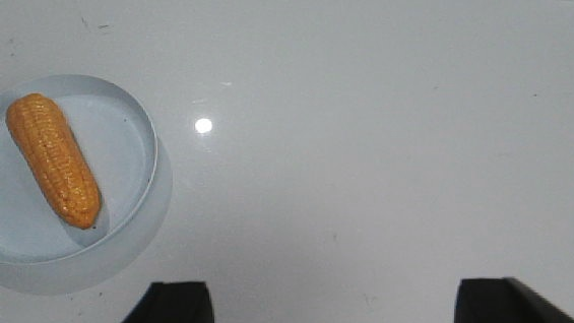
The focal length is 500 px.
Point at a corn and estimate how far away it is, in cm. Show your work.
Position in the image: (37, 123)
Endpoints: (23, 96), (89, 227)
Size in the image = √((89 − 23)² + (227 − 96)²) = 147 px
True size ≈ 13.2 cm
Distance from the camera = focal length × true size ÷ size in the image = 500 × 13.2 ÷ 147 = 44.9 cm
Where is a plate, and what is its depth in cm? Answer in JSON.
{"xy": [112, 126], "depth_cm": 47.8}
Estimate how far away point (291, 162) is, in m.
0.466
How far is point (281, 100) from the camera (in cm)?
49.2
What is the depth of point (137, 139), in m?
0.473
